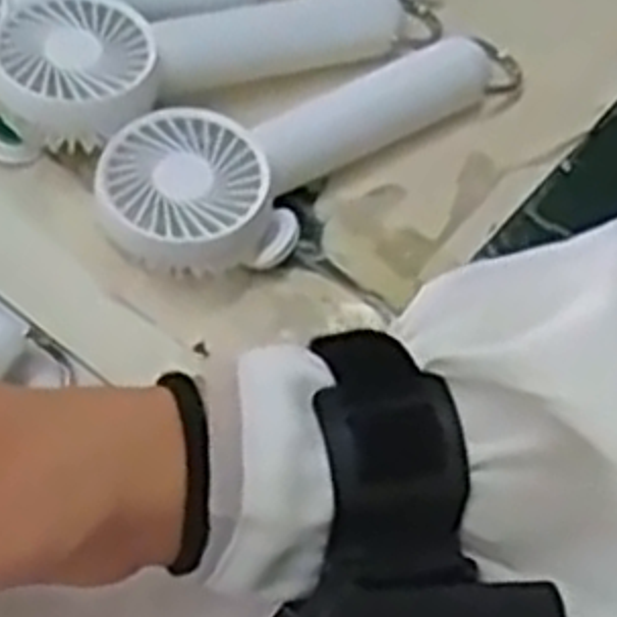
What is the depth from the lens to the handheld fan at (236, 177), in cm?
45.7
